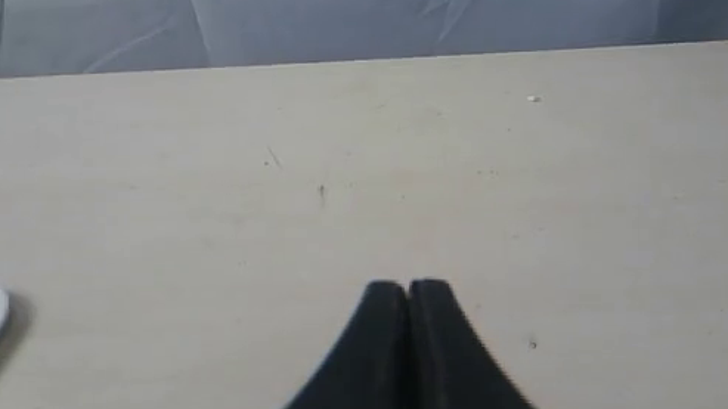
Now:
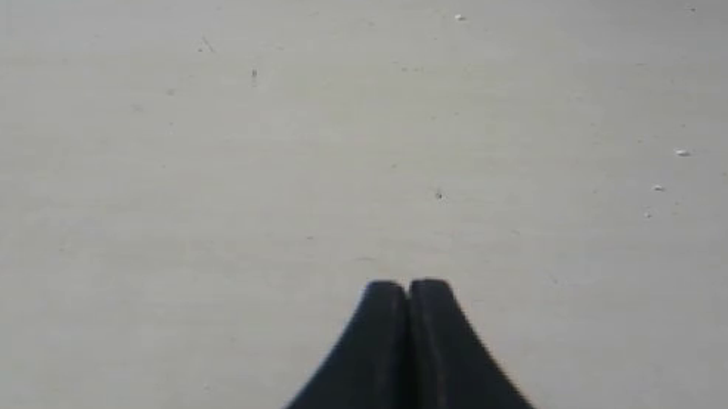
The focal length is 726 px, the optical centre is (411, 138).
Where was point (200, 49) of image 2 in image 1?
[263, 160]
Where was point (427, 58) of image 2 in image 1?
[502, 155]
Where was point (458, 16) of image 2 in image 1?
[531, 98]
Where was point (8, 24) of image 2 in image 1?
[71, 142]
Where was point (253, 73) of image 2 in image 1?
[320, 188]
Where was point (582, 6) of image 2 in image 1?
[666, 74]
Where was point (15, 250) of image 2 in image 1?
out of view
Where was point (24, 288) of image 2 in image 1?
out of view
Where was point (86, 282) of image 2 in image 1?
out of view
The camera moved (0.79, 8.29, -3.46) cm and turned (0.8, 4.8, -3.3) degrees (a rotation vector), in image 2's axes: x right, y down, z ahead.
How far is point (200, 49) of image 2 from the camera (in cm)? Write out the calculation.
In image 1: (263, 160)
Lens distortion: small
Corrected for the turn = (263, 160) rotated by (-0.8, -4.8, 3.3) degrees = (197, 160)
Shift in y = 160 - 49 = 111 px
Pixels from centre = 160 - 138 = 22 px
Depth = (focal length * move down - pixels from centre * move ahead) / shift = (726 * 8.29 - 22 * (-3.46)) / 111 = (6018.54 - (-76.12)) / 111 = 6094.66 / 111 = 54.9 cm
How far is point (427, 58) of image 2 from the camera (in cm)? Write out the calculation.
In image 1: (502, 155)
Lens distortion: small
Corrected for the turn = (502, 155) rotated by (-0.8, -4.8, 3.3) degrees = (439, 168)
Shift in y = 168 - 58 = 110 px
Pixels from centre = 168 - 138 = 30 px
Depth = (focal length * move down - pixels from centre * move ahead) / shift = (726 * 8.29 - 30 * (-3.46)) / 110 = (6018.54 - (-103.8)) / 110 = 6122.34 / 110 = 55.7 cm
